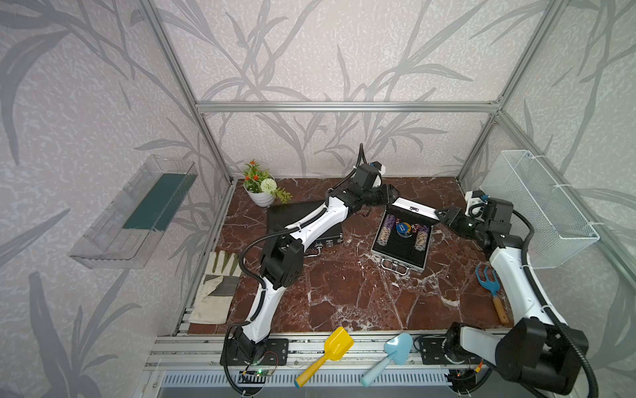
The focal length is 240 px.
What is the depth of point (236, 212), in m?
1.10
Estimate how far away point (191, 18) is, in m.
0.75
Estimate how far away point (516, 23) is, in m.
0.77
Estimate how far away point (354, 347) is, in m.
0.77
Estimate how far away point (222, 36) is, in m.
0.79
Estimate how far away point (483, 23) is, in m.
0.77
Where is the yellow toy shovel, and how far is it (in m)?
(337, 345), 0.762 m
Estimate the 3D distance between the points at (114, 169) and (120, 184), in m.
0.04
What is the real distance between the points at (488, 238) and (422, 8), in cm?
69.9
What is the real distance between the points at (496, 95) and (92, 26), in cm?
125.3
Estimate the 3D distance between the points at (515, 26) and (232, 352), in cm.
134.9
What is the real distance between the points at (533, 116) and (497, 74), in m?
0.20
